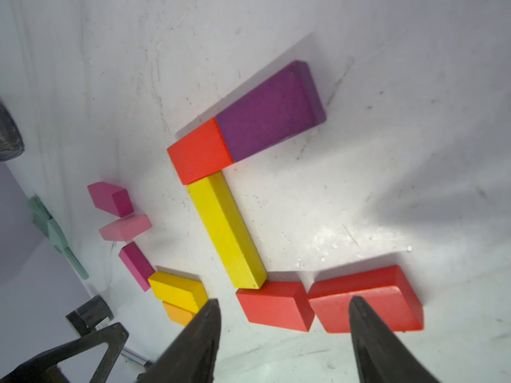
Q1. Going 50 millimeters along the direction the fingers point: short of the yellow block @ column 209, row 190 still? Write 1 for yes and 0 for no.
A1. 1

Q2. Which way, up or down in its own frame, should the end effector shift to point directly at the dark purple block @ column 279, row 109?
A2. It's up in the gripper's frame.

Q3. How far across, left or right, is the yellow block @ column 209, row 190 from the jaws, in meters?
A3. Just about 0.054 meters to the left.

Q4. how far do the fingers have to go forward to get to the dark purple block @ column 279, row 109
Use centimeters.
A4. Something like 4.9 centimeters.

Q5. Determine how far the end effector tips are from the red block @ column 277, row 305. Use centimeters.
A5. 7.3 centimeters, roughly.

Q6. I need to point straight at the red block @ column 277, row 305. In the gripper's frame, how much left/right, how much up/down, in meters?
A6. Aligning the claw with the red block @ column 277, row 305 in the gripper frame takes 0.005 meters to the left and 0.057 meters down.

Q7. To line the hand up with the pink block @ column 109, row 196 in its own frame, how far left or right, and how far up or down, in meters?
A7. Move 0.196 meters to the left and 0.028 meters down.

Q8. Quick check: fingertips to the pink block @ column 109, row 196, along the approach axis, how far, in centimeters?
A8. The pink block @ column 109, row 196: 14.7 centimeters.

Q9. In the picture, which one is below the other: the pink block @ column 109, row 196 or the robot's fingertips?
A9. In the picture, the robot's fingertips are below the pink block @ column 109, row 196.

